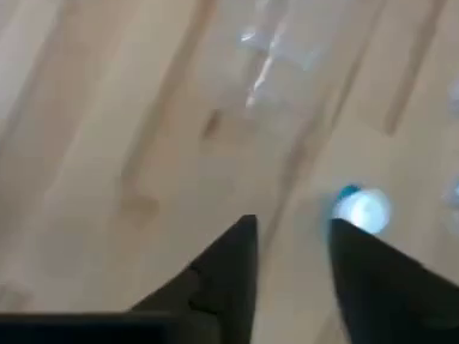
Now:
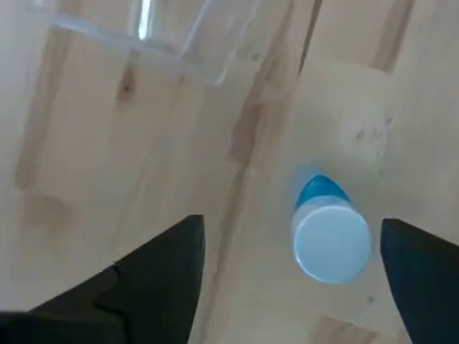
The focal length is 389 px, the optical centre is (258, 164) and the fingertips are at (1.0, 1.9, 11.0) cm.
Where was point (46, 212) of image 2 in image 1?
[138, 208]
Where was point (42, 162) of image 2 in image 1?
[143, 169]
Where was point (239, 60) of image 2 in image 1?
[290, 116]
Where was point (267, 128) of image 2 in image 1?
[306, 165]
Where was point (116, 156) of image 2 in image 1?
[197, 174]
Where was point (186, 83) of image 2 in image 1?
[255, 128]
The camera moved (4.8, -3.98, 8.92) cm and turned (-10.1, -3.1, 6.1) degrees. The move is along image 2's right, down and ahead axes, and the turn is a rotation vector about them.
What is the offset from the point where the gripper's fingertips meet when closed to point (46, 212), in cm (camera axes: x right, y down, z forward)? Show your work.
Same point in image 1: (138, 208)
Lens distortion: small
With the camera's turn undone = (138, 208) rotated by (10.1, 3.1, -6.1) degrees = (163, 150)
Disparity in x = 163 - 46 = 117 px
Pixels from centre = 163 - 258 = -95 px
Depth = (focal length * move right - pixels from centre * move ahead) / disparity = (389 * 4.8 - (-95) * 8.92) / 117 = (1867.2 - (-847.4)) / 117 = 2714.6 / 117 = 23.2 cm
Right of the camera: about -12.8 cm
Down from the camera: about 2.9 cm
Offset = (right, down, depth) - fingertips = (-12.8, 2.9, 23.2) - (1.0, 1.9, 11.0) = (-13.8, 1.0, 12.2) cm
Between the fingers? no
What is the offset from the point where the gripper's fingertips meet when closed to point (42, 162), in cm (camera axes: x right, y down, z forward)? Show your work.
Same point in image 1: (143, 169)
Lens distortion: small
With the camera's turn undone = (143, 169) rotated by (10.1, 3.1, -6.1) degrees = (162, 112)
Disparity in x = 162 - 42 = 120 px
Pixels from centre = 162 - 258 = -96 px
Depth = (focal length * move right - pixels from centre * move ahead) / disparity = (389 * 4.8 - (-96) * 8.92) / 120 = (1867.2 - (-856.32)) / 120 = 2723.52 / 120 = 22.7 cm
Right of the camera = (x - centre x) * depth / focal length = (42 - 258) * 22.7 / 389 = -12.6 cm
Down from the camera = (y - centre y) * depth / focal length = (162 - 164) * 22.7 / 389 = -0.1 cm
Offset = (right, down, depth) - fingertips = (-12.6, -0.1, 22.7) - (1.0, 1.9, 11.0) = (-13.6, -2.0, 11.7) cm
Between the fingers? no
